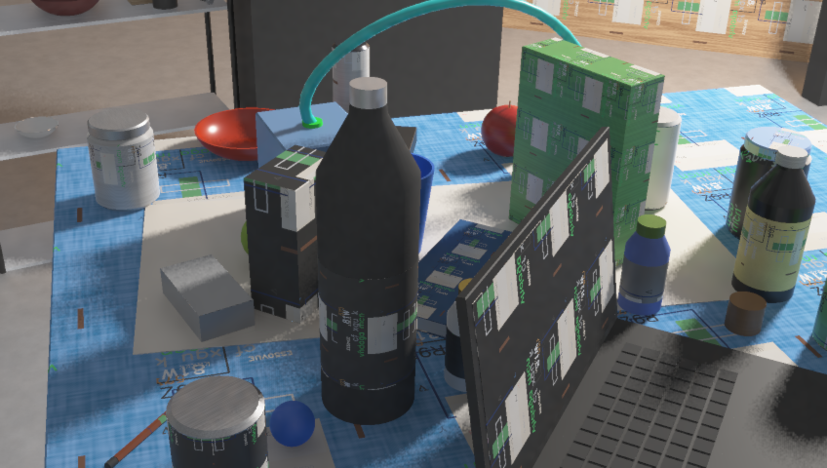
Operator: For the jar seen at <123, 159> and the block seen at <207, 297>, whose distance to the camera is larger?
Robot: the jar
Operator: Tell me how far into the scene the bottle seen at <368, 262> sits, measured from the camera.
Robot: 824 millimeters
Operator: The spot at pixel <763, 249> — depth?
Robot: 1075 millimeters
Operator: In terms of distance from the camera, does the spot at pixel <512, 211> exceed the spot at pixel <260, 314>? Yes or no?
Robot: yes
